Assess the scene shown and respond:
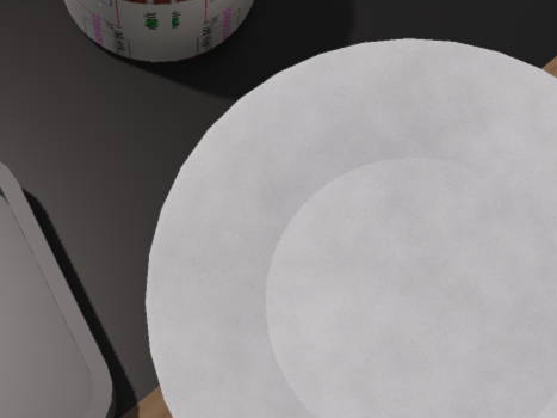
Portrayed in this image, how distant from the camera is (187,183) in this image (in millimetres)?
468

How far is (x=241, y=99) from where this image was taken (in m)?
0.48

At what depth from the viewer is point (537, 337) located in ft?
1.55

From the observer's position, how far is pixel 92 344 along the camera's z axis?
440mm

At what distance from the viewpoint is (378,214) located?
48.2cm

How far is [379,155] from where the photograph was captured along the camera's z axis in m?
0.49

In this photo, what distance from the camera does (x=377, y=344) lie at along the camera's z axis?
0.47m

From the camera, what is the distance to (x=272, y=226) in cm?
47.6
